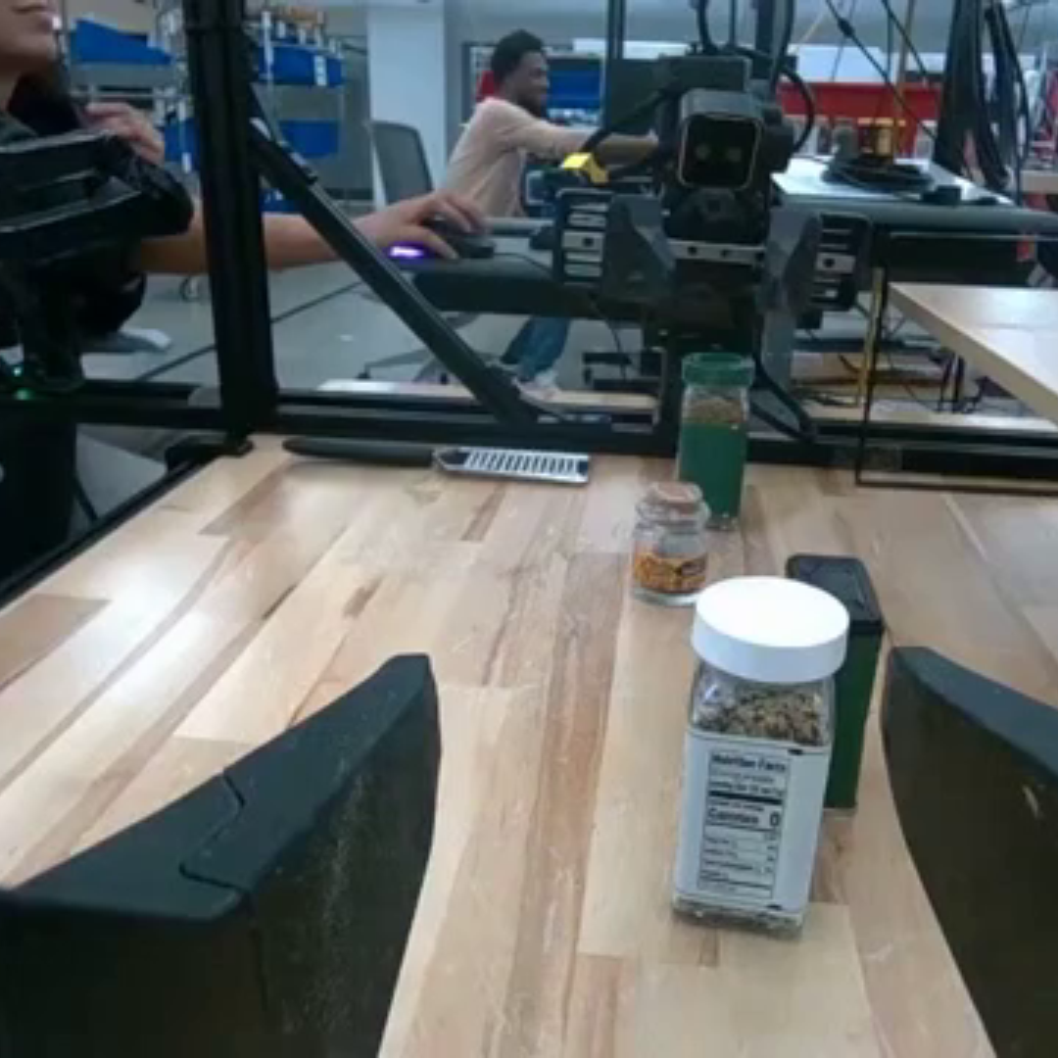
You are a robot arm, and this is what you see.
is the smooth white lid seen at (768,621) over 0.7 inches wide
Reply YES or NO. YES
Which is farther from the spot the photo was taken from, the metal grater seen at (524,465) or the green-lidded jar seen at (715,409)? the metal grater
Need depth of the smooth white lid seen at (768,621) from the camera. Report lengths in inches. 10.8 inches
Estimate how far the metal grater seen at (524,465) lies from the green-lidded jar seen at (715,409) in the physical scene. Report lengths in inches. 7.4 inches
